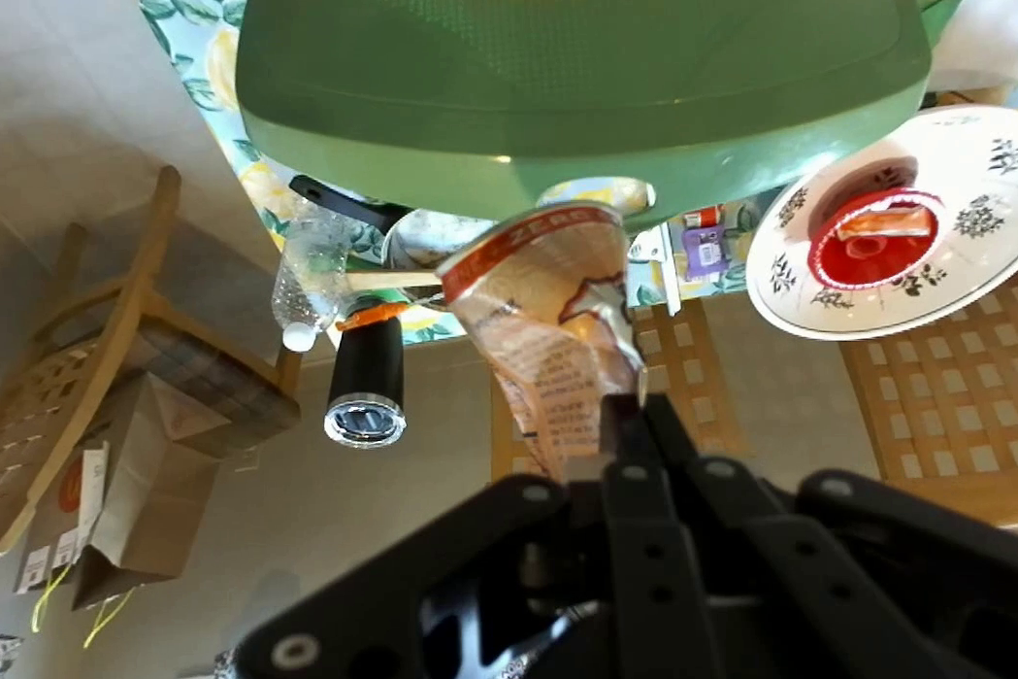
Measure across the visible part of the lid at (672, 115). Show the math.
Real span ≈ 25.9 cm
Edges: (242, 115), (912, 115)
Span in the image = 912 − 242 = 670 px
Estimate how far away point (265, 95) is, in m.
0.268
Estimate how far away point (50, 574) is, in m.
1.343
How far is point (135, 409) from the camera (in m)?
1.436
